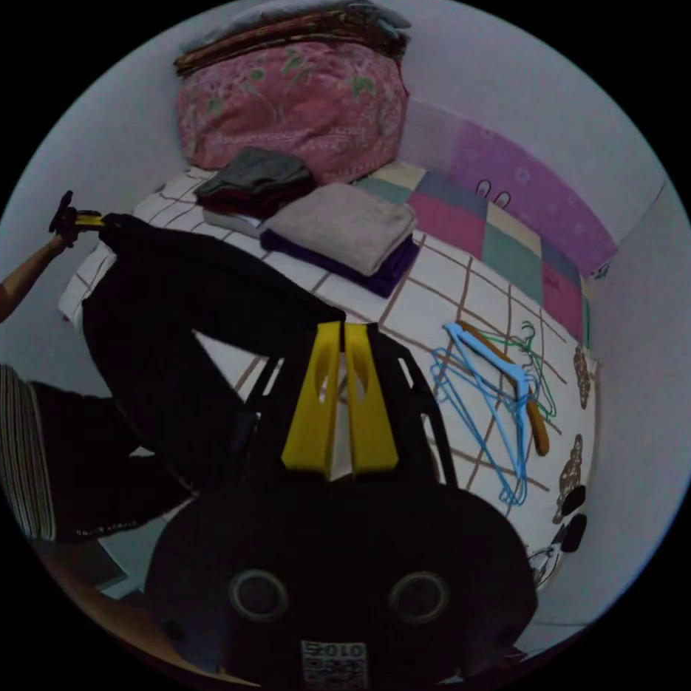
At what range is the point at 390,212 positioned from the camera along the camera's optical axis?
1.528 ft

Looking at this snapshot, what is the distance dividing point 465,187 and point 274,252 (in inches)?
41.14

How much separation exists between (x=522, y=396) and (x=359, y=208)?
645 millimetres

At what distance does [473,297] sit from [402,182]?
0.65m

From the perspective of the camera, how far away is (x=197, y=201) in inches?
18.93

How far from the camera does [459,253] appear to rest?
622mm

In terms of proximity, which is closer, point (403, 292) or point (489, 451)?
point (489, 451)

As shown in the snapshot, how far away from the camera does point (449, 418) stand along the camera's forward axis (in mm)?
399

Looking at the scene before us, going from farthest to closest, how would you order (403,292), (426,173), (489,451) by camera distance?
(426,173) > (403,292) > (489,451)

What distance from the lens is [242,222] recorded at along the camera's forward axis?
1.668 ft

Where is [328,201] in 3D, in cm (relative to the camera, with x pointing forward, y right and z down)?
(48.0, -4.5, -38.6)

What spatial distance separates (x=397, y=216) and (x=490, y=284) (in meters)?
0.39

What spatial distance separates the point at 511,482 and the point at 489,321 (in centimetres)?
44.7

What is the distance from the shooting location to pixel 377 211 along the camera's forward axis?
0.47m

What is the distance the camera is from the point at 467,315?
51.7 cm

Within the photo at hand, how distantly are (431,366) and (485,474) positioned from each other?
0.951 feet

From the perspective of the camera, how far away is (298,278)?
0.50 m

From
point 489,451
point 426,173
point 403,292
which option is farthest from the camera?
point 426,173

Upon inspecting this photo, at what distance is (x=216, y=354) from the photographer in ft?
1.31

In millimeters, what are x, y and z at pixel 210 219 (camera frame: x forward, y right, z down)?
(541, -452, -430)

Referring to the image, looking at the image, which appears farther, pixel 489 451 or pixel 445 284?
pixel 445 284

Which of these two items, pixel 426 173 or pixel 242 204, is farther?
pixel 426 173

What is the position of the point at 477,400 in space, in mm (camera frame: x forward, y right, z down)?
(417, 310, 127)
